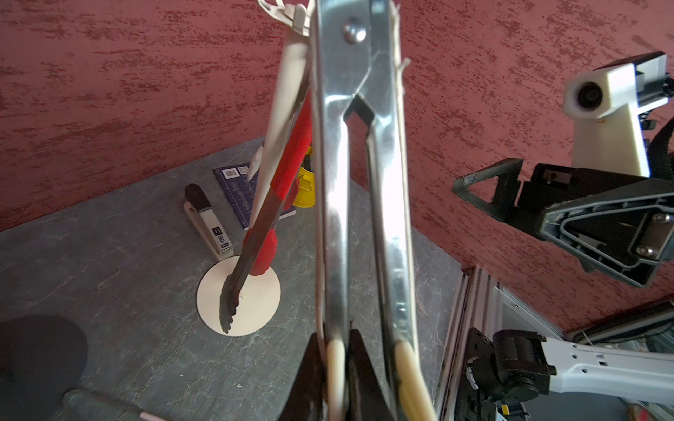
the spot at (x=573, y=216) depth from viewpoint = 6 in.
closer: the spot at (x=455, y=186) or the spot at (x=570, y=326) = The spot at (x=455, y=186).
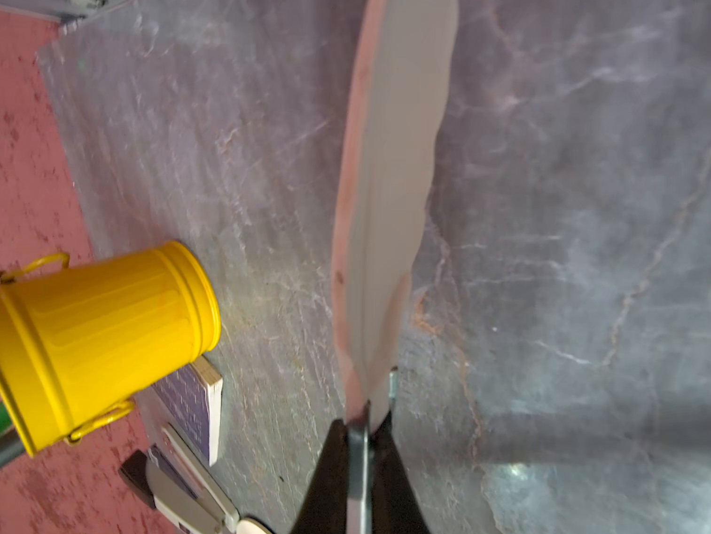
the spot at (x=265, y=217) depth from viewpoint = 7 in.
closer: the spot at (x=568, y=12) or the spot at (x=13, y=168) = The spot at (x=568, y=12).
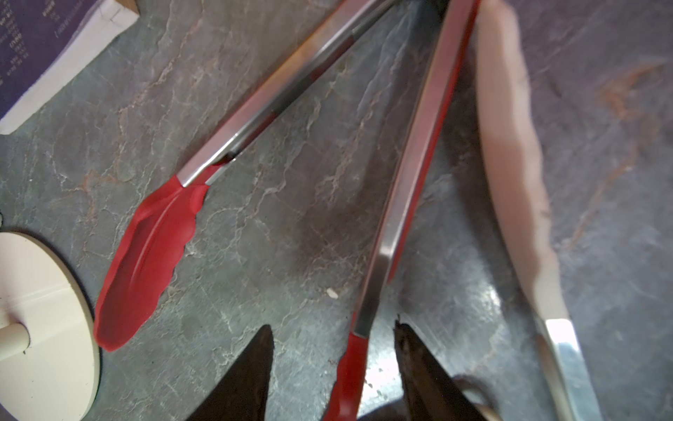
the spot at (x=494, y=308) depth from viewpoint = 4 in.
closer: the spot at (x=417, y=355) or the spot at (x=457, y=314) = The spot at (x=417, y=355).
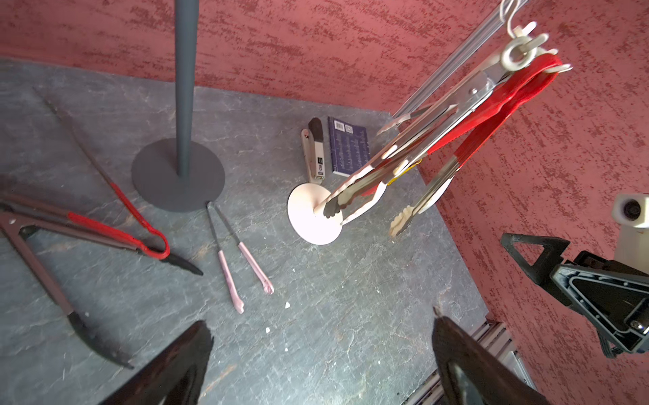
the spot at (x=200, y=218) depth from viewpoint = 16 in.
closer: the spot at (x=450, y=112) or the spot at (x=73, y=336) = The spot at (x=450, y=112).
